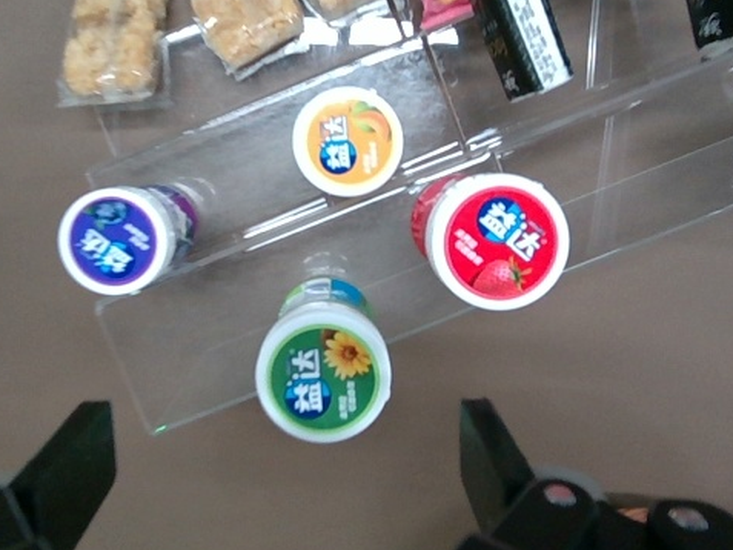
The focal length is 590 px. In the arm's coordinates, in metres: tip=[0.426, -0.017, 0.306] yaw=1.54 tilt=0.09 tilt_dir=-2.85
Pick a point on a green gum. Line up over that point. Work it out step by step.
Green gum: pixel (323, 374)
Going straight down, the gripper lands at: (312, 327)
Gap right in the picture: about 0.004 m
Gap up in the picture: about -0.019 m
Picture right, in the arm's axes = (cos(yaw), sin(yaw)) = (cos(1.54), sin(1.54)) = (0.031, 1.000)
Picture up, in the arm's axes = (-sin(yaw), cos(yaw)) = (-1.000, 0.031)
Move = gap right * picture right + gap up * picture up = 0.004 * (0.031, 1.000) + (-0.019) * (-1.000, 0.031) = (0.019, 0.003) m
New position = tip + move = (0.426, -0.017) + (0.019, 0.003) = (0.445, -0.014) m
Length of the move = sqrt(0.019^2 + 0.003^2) = 0.019 m
Lined up to begin with (within 0.02 m)? 0.019 < 0.02, so yes
